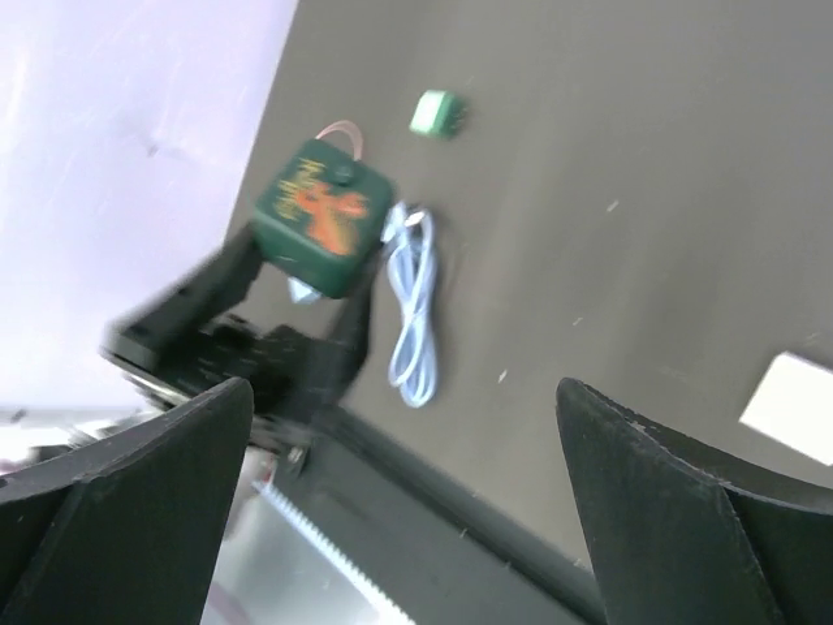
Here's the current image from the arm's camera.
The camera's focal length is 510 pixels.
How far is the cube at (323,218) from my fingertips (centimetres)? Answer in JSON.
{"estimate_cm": 12.7}

